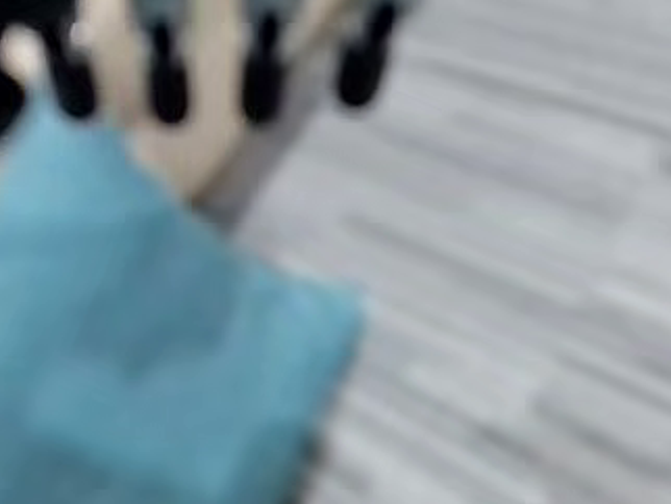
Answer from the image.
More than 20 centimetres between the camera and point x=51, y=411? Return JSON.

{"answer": true}

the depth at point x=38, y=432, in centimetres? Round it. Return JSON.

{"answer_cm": 38}

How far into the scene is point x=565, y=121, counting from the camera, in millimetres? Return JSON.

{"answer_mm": 693}

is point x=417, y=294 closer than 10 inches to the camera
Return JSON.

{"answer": false}

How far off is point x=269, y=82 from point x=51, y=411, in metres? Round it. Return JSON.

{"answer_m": 0.33}

